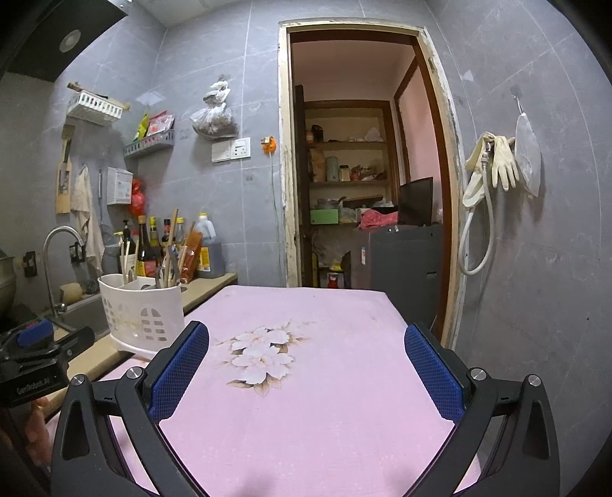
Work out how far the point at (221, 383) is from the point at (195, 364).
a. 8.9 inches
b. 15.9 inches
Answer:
a. 8.9 inches
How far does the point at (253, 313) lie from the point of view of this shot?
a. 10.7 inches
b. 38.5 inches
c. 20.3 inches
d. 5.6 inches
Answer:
c. 20.3 inches
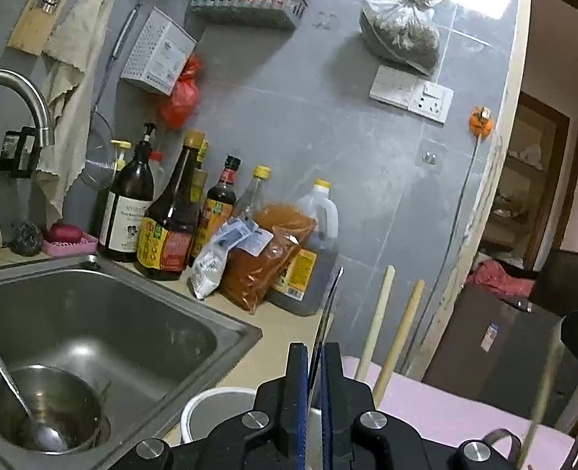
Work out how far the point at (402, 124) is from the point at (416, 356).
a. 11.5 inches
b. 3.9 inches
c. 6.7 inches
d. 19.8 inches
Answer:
d. 19.8 inches
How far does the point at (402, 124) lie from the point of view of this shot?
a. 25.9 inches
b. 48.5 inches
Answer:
a. 25.9 inches
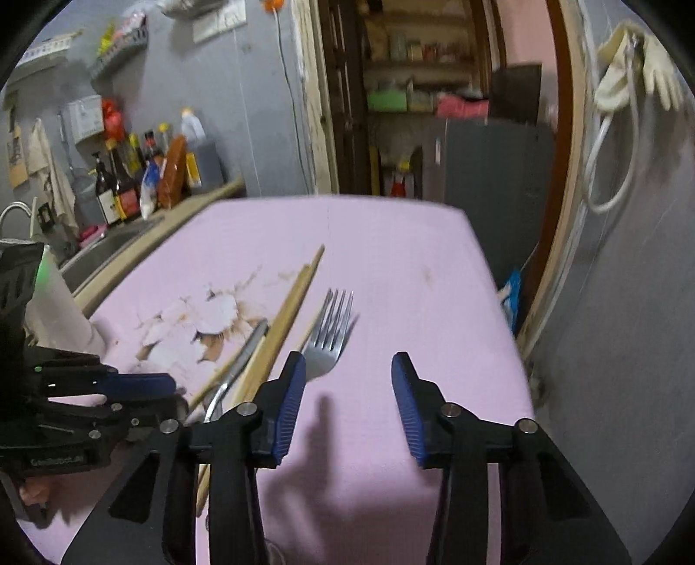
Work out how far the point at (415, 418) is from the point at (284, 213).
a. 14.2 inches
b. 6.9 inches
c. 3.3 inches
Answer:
a. 14.2 inches
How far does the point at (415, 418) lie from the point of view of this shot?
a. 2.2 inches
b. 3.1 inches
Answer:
b. 3.1 inches
